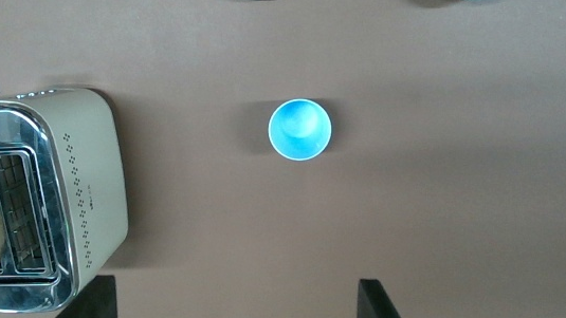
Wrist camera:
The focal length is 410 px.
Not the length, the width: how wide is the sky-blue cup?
About 8.1 cm.
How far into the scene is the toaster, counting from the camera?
About 46.1 cm.
